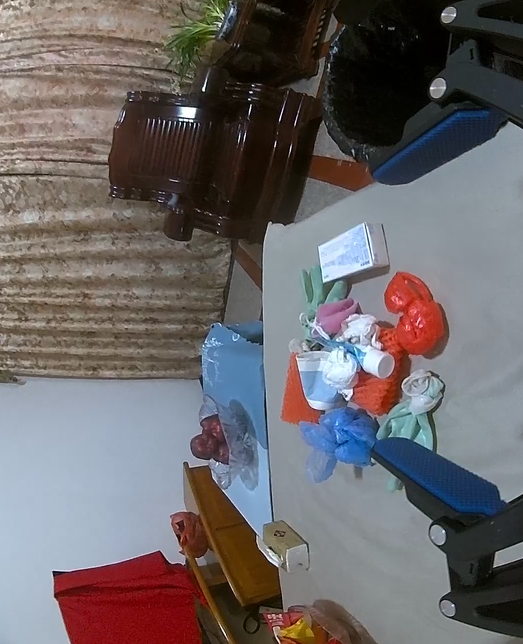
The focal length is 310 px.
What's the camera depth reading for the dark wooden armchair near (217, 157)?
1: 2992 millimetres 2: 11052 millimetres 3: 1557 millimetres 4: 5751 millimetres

3: 1557 millimetres

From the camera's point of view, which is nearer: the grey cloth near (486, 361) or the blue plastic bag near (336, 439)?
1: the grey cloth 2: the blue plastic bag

1: the grey cloth

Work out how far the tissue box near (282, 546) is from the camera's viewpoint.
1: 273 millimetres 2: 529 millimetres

2: 529 millimetres

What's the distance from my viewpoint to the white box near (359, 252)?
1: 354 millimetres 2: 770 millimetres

1: 354 millimetres

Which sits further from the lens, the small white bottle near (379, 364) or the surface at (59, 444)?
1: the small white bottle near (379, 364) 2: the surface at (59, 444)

2: the surface at (59, 444)

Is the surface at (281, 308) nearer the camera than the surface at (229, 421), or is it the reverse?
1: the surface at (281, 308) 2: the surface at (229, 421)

1: the surface at (281, 308)

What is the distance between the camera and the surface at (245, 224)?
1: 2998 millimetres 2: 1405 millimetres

2: 1405 millimetres

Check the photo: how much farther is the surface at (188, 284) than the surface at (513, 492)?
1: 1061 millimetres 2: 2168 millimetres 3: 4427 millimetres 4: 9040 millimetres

2: 2168 millimetres

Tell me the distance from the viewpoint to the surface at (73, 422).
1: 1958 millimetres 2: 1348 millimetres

1: 1958 millimetres

